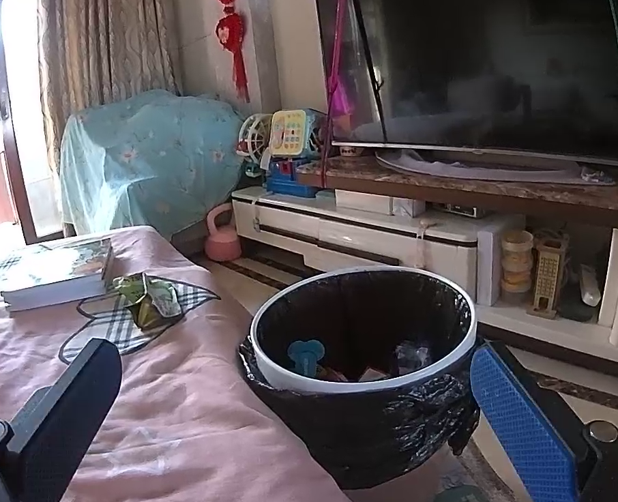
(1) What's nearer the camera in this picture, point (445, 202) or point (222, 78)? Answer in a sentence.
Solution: Of point (445, 202) and point (222, 78), the shallower in depth is point (445, 202).
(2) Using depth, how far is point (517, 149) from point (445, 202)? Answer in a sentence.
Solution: The direct distance between point (517, 149) and point (445, 202) works out to 0.28 m.
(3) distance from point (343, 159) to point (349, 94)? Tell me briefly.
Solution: As the crow flies, point (343, 159) to point (349, 94) is 0.25 m.
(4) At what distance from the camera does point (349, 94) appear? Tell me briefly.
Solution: Point (349, 94) is at a depth of 1.49 m.
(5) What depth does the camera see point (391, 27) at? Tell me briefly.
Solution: The scene depth at point (391, 27) is 1.25 m.
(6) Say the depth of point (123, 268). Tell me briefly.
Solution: Point (123, 268) appears at a camera distance of 0.59 m.
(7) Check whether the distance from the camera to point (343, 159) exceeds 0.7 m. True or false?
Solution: True.
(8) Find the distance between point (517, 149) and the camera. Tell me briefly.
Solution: The camera's distance to point (517, 149) comes out to 1.09 m.
